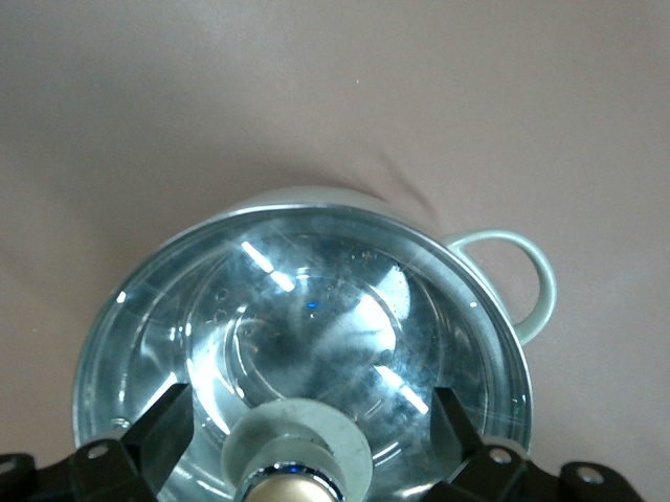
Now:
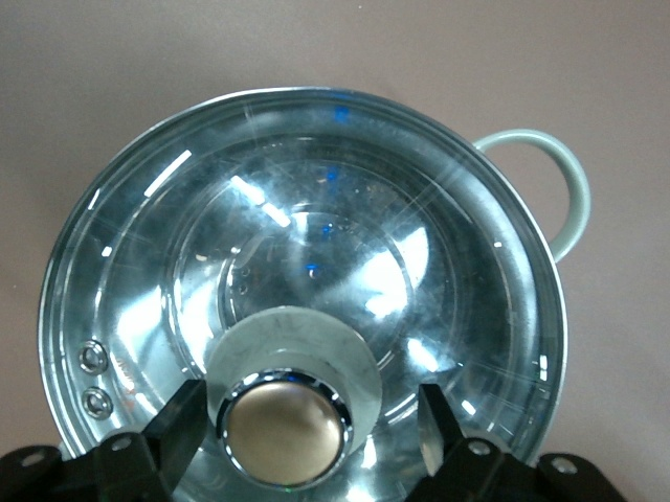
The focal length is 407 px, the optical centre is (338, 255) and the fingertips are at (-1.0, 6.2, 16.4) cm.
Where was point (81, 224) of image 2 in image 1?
[109, 316]
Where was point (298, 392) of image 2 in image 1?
[300, 481]
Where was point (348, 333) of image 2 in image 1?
[343, 421]
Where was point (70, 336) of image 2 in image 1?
[100, 414]
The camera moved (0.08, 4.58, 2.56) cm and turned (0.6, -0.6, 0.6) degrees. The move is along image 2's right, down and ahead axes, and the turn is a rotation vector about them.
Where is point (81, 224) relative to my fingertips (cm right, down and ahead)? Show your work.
Same point in image 1: (109, 316)
Lens distortion: small
Without the rotation = (109, 316) rotated by (-0.6, 0.6, -0.6) degrees = (115, 322)
Disparity in y = 322 - 224 = 98 px
Pixels from centre = 322 - 255 = 67 px
Depth = (focal length · move down - pixels from centre · move ahead) / disparity = (407 · 4.58 - 67 · 2.56) / 98 = (1864.06 - 171.52) / 98 = 1692.54 / 98 = 17.3 cm
Right of the camera = (x - centre x) · depth / focal length = (81 - 338) · 17.3 / 407 = -10.9 cm
Down from the camera = (y - centre y) · depth / focal length = (224 - 255) · 17.3 / 407 = -1.3 cm
From the fingertips = (right, down, depth) - fingertips = (-10.9, -1.3, 17.3) - (-1.0, 6.2, 16.4) = (-9.9, -7.5, 0.9) cm
Between the fingers? no
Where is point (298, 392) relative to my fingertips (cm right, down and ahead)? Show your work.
Same point in image 1: (300, 481)
Lens distortion: small
Without the rotation = (300, 481) rotated by (-0.6, 0.6, -0.6) degrees = (306, 487)
Disparity in y = 487 - 392 = 95 px
Pixels from centre = 487 - 255 = 232 px
Depth = (focal length · move down - pixels from centre · move ahead) / disparity = (407 · 4.58 - 232 · 2.56) / 95 = (1864.06 - 593.92) / 95 = 1270.14 / 95 = 13.4 cm
Right of the camera = (x - centre x) · depth / focal length = (298 - 338) · 13.4 / 407 = -1.3 cm
Down from the camera = (y - centre y) · depth / focal length = (392 - 255) · 13.4 / 407 = 4.5 cm
From the fingertips = (right, down, depth) - fingertips = (-1.3, 4.5, 13.4) - (-1.0, 6.2, 16.4) = (-0.3, -1.7, -3.0) cm
Between the fingers? no
